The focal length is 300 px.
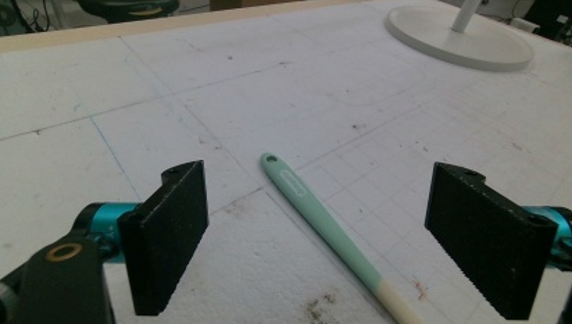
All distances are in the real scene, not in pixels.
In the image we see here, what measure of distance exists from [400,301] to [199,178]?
0.12 metres

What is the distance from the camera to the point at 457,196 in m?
0.09

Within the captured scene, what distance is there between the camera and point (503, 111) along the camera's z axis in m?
0.31

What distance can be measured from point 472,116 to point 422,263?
19.2 centimetres

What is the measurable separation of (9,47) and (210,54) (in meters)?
0.18

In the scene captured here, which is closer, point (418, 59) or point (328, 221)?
point (328, 221)

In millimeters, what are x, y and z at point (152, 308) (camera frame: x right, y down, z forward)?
(-32, 34, 71)

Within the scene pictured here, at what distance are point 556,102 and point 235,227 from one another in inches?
15.44

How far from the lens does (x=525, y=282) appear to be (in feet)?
0.22

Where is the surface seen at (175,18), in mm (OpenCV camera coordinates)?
(-138, -179, 377)

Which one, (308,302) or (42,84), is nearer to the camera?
(308,302)

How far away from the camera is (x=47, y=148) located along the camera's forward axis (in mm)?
194

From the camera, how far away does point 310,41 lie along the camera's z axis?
37.7cm

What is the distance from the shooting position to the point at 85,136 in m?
0.21

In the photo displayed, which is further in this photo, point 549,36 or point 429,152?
point 549,36

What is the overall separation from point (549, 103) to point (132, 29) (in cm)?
47.5

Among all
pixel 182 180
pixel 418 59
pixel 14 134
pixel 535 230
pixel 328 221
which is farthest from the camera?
pixel 418 59

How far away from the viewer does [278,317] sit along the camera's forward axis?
0.452 ft

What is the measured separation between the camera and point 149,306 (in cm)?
7.1

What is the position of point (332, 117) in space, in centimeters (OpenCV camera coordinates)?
(4.0, -3.8, 26.0)

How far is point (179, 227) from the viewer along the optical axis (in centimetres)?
8.3

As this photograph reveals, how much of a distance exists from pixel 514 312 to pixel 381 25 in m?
0.47

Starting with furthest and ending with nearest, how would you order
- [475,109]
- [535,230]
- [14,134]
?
[475,109]
[14,134]
[535,230]
